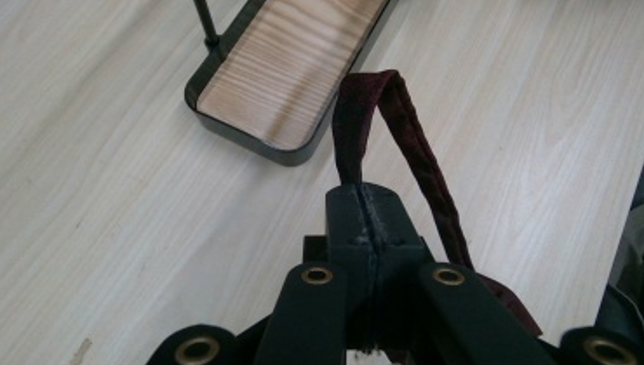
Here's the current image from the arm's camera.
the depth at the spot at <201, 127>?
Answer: Somewhere near 29 cm.
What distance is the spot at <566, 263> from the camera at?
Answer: 26 cm or so.
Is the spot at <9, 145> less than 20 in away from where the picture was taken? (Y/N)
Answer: Y
